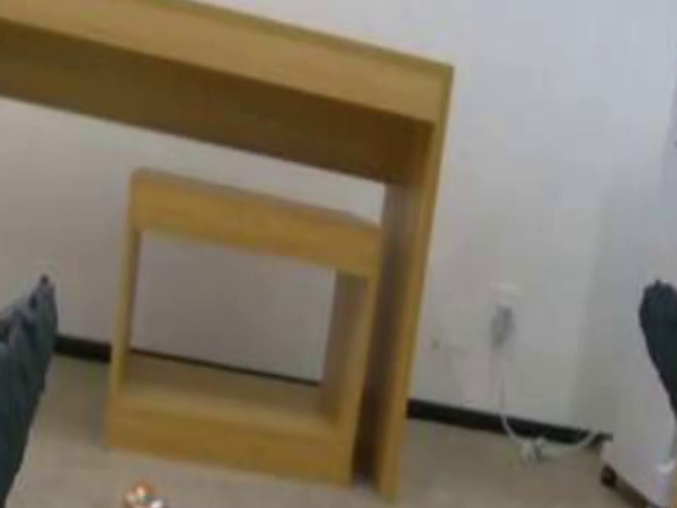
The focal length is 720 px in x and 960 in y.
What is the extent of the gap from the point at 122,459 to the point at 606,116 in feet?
5.62

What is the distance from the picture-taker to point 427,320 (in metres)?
2.32

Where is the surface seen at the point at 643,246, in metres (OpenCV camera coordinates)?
(1.008, -0.013, 2.442)

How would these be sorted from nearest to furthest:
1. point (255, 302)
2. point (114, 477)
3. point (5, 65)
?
1. point (114, 477)
2. point (5, 65)
3. point (255, 302)

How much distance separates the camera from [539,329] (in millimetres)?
2391

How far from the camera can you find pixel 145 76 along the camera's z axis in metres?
1.81

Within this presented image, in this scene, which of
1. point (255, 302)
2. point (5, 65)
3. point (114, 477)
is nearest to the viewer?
point (114, 477)

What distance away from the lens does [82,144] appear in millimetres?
2111

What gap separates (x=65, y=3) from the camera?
1480 mm

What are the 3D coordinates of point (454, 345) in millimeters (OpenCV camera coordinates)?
(371, 228, 2341)

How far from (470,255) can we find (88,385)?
3.969 feet

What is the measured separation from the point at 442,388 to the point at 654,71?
102.8 cm

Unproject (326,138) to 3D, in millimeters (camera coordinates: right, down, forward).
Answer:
(-34, -224, 1914)

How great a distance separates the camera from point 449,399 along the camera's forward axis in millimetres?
2350

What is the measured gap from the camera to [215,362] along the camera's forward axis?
7.198ft

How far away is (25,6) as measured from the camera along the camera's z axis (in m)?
1.46

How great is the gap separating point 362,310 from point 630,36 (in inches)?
50.33

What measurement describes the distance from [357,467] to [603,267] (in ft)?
3.58

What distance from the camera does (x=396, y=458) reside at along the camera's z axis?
167.0cm

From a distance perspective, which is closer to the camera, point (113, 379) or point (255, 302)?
point (113, 379)

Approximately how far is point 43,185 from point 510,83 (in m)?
1.45
